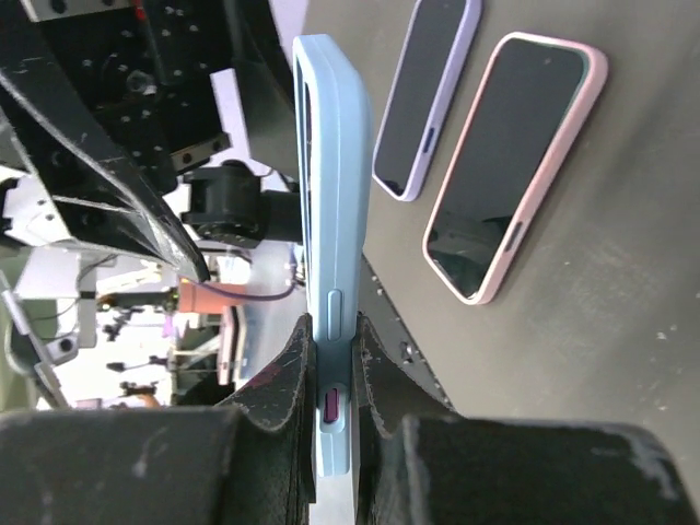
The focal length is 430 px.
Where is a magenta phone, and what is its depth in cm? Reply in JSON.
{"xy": [543, 82], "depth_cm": 22.0}
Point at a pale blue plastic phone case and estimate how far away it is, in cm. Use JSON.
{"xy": [334, 112], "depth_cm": 8.2}
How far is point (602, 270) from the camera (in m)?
0.200
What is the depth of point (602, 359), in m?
0.198
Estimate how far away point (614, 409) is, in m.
0.192
